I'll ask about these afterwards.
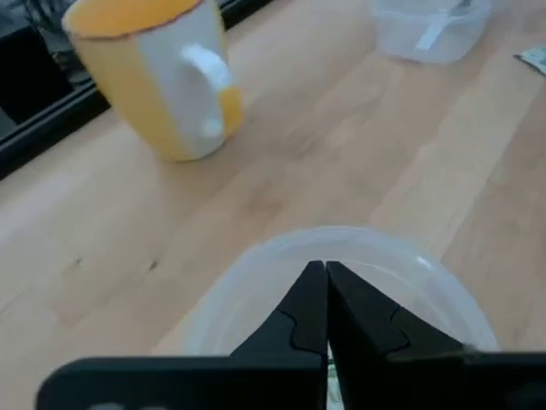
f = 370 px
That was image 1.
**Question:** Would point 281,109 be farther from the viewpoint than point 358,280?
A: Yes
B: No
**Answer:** A

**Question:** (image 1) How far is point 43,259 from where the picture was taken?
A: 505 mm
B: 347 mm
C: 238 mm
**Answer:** C

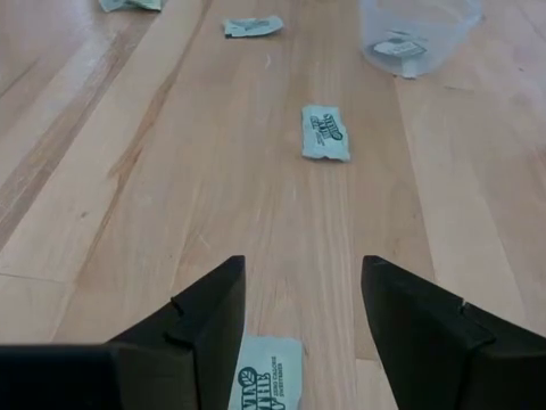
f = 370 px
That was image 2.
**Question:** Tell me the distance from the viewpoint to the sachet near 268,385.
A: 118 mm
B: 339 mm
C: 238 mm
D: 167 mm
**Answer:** D

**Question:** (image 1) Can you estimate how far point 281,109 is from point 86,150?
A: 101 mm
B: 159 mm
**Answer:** B

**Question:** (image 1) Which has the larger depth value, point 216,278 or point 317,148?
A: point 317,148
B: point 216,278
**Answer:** A

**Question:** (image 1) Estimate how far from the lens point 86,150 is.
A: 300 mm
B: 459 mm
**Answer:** A

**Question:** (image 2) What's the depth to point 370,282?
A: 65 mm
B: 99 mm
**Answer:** B

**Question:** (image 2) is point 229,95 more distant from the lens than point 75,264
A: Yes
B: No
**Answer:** A

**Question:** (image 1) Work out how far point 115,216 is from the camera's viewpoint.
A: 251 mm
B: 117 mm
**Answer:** A

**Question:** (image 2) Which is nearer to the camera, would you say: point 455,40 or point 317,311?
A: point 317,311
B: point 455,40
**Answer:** A

